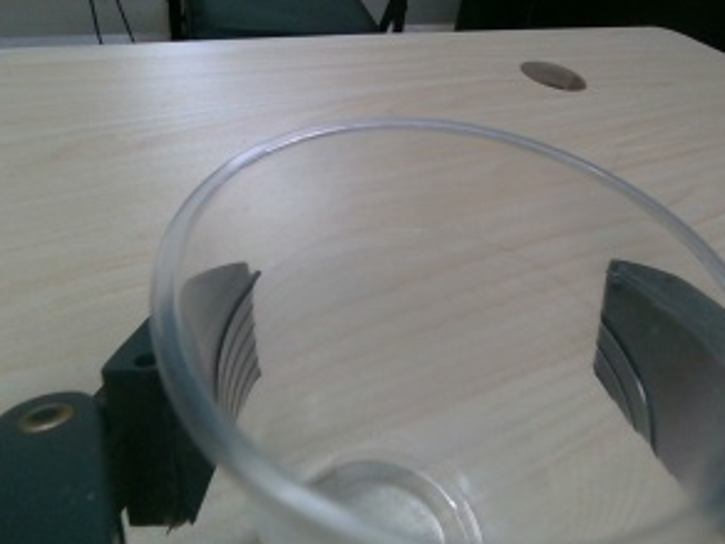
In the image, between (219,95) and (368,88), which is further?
(368,88)

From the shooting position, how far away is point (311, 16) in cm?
104.0

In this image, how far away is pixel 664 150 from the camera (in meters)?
0.32

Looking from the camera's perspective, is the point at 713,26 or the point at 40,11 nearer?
the point at 713,26

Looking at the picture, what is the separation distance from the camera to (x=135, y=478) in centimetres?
7.1

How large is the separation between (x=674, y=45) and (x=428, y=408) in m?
0.50

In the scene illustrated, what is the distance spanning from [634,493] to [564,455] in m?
0.02

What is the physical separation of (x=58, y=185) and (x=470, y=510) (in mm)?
190

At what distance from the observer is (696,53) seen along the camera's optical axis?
1.592ft

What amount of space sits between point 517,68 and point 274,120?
0.20m

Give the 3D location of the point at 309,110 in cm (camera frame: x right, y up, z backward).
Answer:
(-2.8, 8.6, -28.8)

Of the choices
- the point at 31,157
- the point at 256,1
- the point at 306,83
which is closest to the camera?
the point at 31,157

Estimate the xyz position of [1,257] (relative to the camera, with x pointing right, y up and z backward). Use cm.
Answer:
(-12.0, 0.5, -18.1)

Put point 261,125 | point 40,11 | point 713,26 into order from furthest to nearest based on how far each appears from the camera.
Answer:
point 40,11 → point 713,26 → point 261,125

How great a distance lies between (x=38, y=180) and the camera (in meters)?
0.21

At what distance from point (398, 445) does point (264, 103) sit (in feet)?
0.67

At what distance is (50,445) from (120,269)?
13.5cm

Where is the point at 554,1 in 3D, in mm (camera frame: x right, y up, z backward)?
(465, 653, -1271)

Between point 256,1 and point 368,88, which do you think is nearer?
point 368,88

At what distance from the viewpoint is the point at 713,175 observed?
1.005 feet

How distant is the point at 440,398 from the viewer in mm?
163

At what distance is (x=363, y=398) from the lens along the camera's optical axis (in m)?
0.15

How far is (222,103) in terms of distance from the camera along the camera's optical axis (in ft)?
0.92
